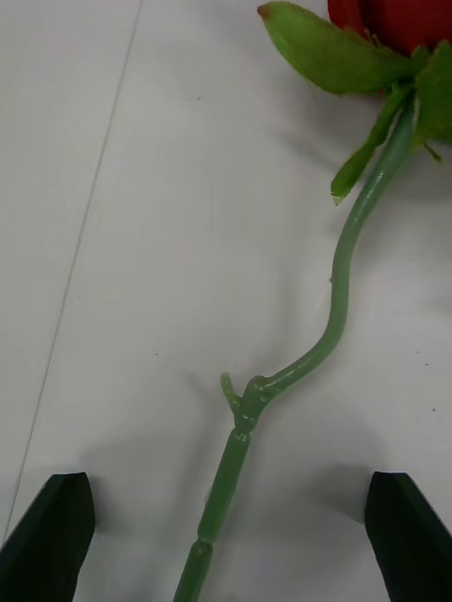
The range offset of the spot at pixel x=284, y=113 beyond the spot at pixel x=325, y=63 is 26 millimetres.
Going straight from the spot at pixel x=332, y=280 to the spot at pixel x=286, y=476 covers 57 millimetres.
Looking through the camera, the spot at pixel x=332, y=280 is about 105 millimetres away.
The depth of the spot at pixel x=46, y=178 is 110 millimetres.
The estimated depth of the spot at pixel x=226, y=40 from the camera is 111 millimetres.
The estimated depth of the spot at pixel x=286, y=476 from the camera is 103 millimetres.
A straight line from the spot at pixel x=325, y=63 to the spot at pixel x=85, y=17 would be 79 millimetres long.
